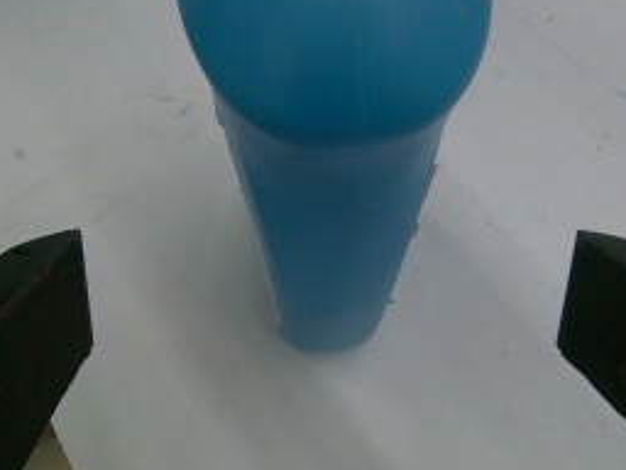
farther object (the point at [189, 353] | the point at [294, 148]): The point at [189, 353]
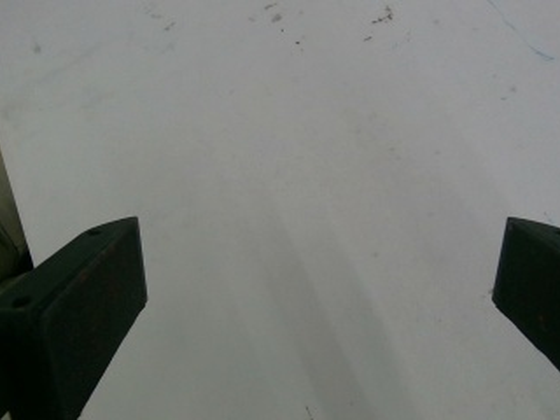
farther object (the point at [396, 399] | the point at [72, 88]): The point at [72, 88]
